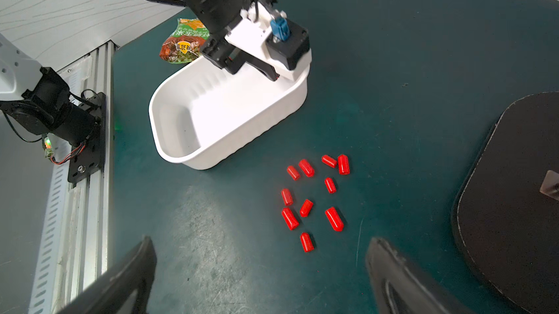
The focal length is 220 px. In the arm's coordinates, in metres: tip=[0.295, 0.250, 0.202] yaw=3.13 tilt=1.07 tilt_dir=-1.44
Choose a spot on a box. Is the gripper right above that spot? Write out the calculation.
Box: at (244, 140)
Going straight down, the gripper lands at: (301, 276)
Gap right in the image: about -0.065 m
Gap up in the image: about 0.160 m
Image right, in the arm's axes = (cos(yaw), sin(yaw)) = (cos(3.13), sin(3.13)) = (-1.000, 0.012)
Image up, in the arm's axes = (-sin(yaw), cos(yaw)) = (-0.012, -1.000)
Move = gap right * image right + gap up * image up = -0.065 * (-1.000, 0.012) + 0.160 * (-0.012, -1.000) = (0.063, -0.161) m
Target = tip + move = (0.295, 0.250) + (0.063, -0.161) = (0.358, 0.089) m
Length of the move = sqrt(0.063^2 + (-0.161)^2) = 0.173 m
Lined up (within 0.02 m)? 0.173 >= 0.02, so no
